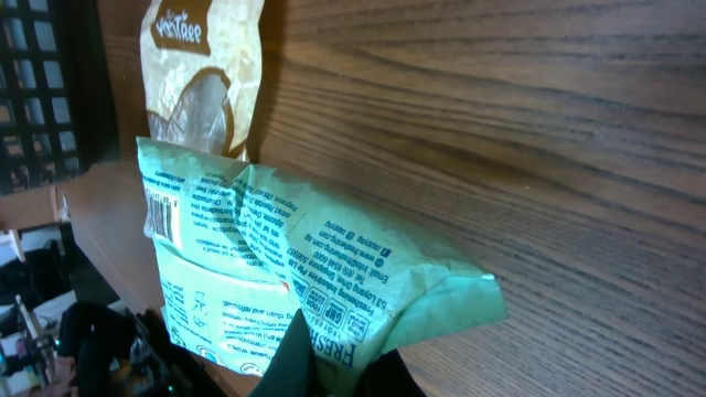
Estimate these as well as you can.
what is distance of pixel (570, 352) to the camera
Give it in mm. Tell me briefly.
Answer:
Pixel (570, 352) appears at a camera distance of 142 millimeters.
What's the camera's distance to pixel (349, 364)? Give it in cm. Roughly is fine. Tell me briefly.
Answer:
Measured from the camera, pixel (349, 364) is 7 centimeters away.
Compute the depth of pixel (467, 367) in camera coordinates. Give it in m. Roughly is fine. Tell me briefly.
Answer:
The camera is separated from pixel (467, 367) by 0.18 meters.
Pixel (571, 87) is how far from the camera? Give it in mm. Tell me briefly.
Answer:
The distance from the camera to pixel (571, 87) is 122 millimeters.
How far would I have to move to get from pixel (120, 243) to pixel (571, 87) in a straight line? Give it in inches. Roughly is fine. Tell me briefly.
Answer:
The distance of pixel (120, 243) from pixel (571, 87) is about 24 inches.
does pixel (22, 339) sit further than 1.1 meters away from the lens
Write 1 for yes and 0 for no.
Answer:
1
